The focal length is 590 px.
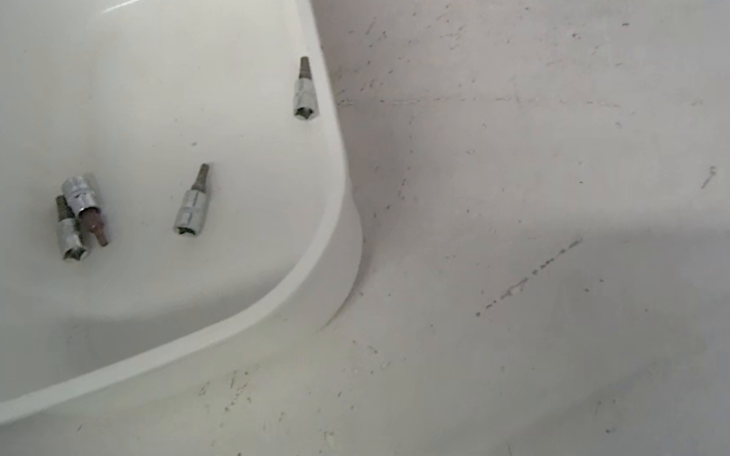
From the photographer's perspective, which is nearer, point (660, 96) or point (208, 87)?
point (660, 96)

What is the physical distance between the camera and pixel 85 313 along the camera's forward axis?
29.2 centimetres

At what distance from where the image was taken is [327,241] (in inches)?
7.85

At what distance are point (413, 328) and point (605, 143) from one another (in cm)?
11.6

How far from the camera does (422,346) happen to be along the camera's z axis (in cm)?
24.4

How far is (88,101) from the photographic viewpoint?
343 mm

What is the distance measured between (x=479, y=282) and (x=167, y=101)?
7.50 inches

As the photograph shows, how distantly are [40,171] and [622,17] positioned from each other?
11.74 inches

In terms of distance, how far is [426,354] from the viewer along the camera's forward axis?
24.3 centimetres

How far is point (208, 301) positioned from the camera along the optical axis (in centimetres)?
27.7

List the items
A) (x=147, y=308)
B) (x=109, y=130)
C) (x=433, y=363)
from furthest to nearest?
(x=109, y=130) > (x=147, y=308) > (x=433, y=363)

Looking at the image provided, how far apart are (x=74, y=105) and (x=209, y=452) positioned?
194mm

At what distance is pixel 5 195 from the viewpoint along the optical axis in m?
0.297

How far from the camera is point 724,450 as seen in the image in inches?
7.80

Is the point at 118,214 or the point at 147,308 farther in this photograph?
the point at 118,214

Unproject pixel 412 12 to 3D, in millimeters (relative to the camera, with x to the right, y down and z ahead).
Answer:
(27, -111, 313)

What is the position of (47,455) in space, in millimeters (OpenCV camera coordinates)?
(-123, 83, 274)

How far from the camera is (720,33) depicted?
25.6 centimetres

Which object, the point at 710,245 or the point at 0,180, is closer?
the point at 710,245

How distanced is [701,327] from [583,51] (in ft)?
0.444

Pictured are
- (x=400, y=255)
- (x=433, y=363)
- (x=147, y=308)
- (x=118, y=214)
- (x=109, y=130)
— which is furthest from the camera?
(x=109, y=130)

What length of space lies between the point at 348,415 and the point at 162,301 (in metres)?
0.099

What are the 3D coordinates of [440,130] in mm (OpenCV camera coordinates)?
(38, -45, 280)
